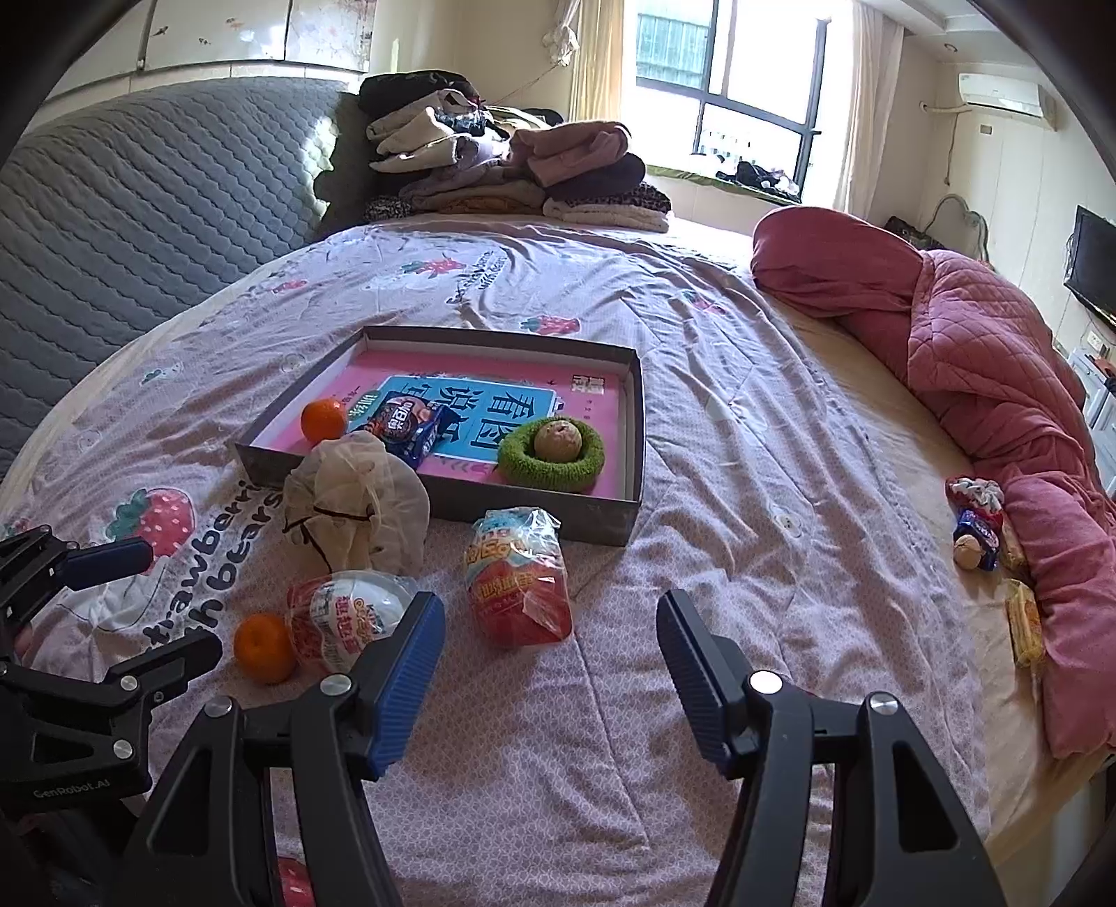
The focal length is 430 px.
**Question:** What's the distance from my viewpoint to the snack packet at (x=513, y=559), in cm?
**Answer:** 19.1 cm

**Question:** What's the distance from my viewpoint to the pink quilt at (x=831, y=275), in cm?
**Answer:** 62.5 cm

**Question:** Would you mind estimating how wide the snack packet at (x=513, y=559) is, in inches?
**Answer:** 1.8 in

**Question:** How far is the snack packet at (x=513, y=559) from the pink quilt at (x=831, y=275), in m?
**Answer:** 0.831 m

